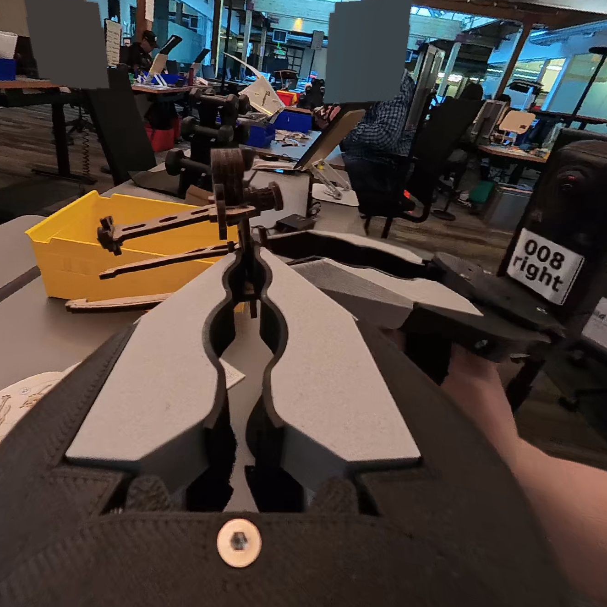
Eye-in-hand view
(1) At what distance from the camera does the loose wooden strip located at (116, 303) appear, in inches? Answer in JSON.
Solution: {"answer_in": 18.3}
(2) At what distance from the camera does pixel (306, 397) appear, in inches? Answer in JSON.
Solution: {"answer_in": 3.1}
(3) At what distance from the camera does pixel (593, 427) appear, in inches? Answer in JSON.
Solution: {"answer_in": 68.1}
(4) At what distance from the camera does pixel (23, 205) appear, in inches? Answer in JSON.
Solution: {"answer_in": 88.6}
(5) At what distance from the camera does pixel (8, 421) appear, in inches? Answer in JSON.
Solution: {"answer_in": 12.1}
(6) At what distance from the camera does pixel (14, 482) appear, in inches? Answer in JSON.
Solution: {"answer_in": 2.2}
